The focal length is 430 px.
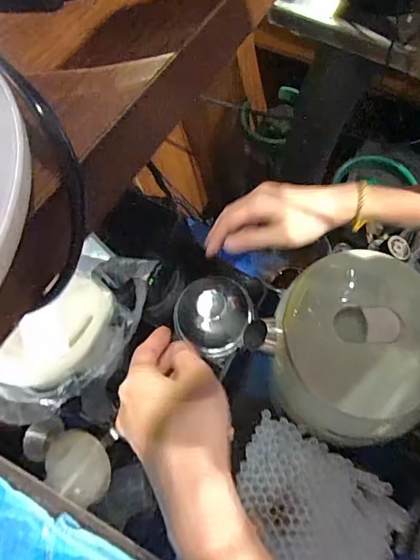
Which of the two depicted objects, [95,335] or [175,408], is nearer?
[175,408]

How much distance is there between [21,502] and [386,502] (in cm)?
30.0

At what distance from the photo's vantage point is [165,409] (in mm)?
277

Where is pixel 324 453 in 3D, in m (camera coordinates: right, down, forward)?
(0.095, 0.125, 0.366)

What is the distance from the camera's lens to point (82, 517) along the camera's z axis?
0.42 meters

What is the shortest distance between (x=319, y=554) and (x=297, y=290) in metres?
0.18

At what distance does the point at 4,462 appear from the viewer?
448 mm

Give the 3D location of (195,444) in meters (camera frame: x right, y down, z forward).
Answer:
(-0.003, 0.080, 0.259)

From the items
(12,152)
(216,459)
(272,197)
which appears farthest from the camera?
(272,197)

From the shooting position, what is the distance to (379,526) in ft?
1.13

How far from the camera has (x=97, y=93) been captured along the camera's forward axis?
157 mm

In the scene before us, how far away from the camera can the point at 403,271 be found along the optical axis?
1.150 feet

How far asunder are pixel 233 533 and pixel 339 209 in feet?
0.88

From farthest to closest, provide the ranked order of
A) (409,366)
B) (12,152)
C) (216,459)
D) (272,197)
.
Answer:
1. (272,197)
2. (409,366)
3. (216,459)
4. (12,152)

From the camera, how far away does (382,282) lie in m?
0.35

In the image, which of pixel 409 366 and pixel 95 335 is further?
pixel 95 335

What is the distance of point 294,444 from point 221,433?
0.13 metres

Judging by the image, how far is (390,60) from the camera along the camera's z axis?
0.31 metres

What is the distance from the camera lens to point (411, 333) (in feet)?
1.10

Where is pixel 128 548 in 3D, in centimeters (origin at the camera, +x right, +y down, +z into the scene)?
(-5.4, 19.6, 41.3)

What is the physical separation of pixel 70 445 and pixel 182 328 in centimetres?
15.7
